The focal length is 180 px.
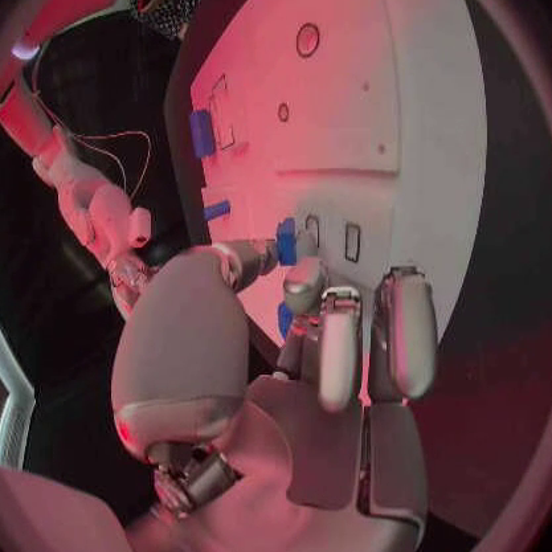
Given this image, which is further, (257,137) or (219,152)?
(219,152)

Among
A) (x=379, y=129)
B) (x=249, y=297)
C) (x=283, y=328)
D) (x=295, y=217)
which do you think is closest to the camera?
(x=379, y=129)

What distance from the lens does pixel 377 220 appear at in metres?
0.10

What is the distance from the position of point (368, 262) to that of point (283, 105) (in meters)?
0.12

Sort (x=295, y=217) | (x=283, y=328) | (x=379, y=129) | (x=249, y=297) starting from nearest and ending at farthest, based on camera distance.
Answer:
(x=379, y=129)
(x=295, y=217)
(x=283, y=328)
(x=249, y=297)

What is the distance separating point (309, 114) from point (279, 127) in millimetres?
33

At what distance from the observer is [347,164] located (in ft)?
0.34

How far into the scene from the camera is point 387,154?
83 millimetres

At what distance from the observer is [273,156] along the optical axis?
0.15m

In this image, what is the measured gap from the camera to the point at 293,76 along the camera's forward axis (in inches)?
4.12

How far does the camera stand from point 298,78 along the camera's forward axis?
10.3 cm

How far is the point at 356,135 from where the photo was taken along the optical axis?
92 millimetres

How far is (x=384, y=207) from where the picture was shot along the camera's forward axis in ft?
0.32

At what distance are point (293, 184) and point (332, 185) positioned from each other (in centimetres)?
4.1

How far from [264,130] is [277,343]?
0.869 feet

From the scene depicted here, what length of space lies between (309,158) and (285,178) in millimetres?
36

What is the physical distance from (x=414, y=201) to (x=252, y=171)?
164 millimetres

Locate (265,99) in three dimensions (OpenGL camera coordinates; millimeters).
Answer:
(-8, 130, -134)

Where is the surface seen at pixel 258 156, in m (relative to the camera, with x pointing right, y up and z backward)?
(-0.017, 0.101, -0.173)

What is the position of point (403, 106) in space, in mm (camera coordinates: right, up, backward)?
(74, 77, -69)

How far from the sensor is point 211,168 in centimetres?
27.7

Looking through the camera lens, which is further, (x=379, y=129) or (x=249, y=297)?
(x=249, y=297)

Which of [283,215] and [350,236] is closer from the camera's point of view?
[350,236]
